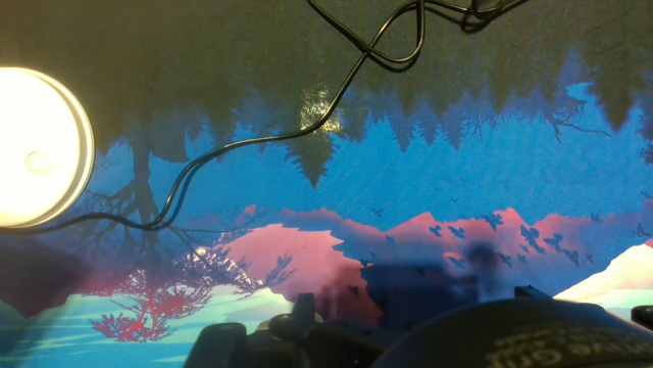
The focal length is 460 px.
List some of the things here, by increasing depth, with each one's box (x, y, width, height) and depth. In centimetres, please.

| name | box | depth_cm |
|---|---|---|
| round white lamp | [0, 67, 95, 161] | 40.0 |
| black cable | [0, 0, 528, 235] | 42.3 |

